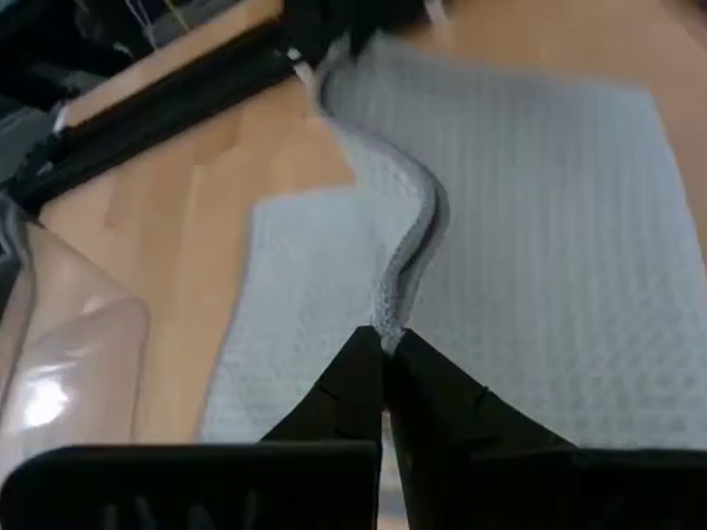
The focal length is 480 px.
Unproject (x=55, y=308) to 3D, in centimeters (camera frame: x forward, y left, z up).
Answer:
(36.8, 23.4, -3.4)

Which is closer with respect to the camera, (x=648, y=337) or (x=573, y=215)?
(x=648, y=337)

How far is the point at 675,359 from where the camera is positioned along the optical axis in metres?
0.174

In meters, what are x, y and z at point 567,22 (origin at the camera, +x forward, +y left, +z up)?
(0.285, -0.128, 0.144)

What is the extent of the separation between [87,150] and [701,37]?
1.574 feet

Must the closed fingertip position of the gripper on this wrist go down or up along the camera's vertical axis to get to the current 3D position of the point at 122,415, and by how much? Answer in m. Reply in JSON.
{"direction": "down", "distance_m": 0.070}

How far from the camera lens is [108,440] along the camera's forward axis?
10.81 inches

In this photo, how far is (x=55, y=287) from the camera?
383mm

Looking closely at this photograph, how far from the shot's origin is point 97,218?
40.8 centimetres

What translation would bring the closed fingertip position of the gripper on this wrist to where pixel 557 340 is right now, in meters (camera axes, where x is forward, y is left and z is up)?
(0.083, -0.074, -0.011)

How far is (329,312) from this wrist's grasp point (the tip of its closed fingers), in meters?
0.145

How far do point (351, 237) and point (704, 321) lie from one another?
0.166 meters

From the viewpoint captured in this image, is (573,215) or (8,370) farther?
(8,370)

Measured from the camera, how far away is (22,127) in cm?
275.8

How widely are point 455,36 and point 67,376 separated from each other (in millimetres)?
352

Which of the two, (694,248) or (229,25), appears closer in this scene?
(694,248)

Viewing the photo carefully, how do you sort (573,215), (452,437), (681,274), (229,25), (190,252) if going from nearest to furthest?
(452,437)
(681,274)
(573,215)
(190,252)
(229,25)

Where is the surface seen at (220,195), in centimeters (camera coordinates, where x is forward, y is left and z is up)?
(34.8, 9.8, 5.1)

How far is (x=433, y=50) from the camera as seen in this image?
32.5 cm

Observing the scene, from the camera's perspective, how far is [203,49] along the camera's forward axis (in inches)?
17.93

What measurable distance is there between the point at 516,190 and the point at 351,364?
0.182m

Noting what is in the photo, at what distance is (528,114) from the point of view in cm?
25.8

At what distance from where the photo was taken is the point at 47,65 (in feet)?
6.879

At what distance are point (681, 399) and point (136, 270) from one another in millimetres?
330

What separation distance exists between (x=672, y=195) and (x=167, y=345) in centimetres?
28.0

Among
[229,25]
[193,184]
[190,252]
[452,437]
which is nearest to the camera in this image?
[452,437]

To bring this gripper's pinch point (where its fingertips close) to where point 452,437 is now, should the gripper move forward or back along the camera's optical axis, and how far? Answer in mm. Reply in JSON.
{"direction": "back", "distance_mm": 47}
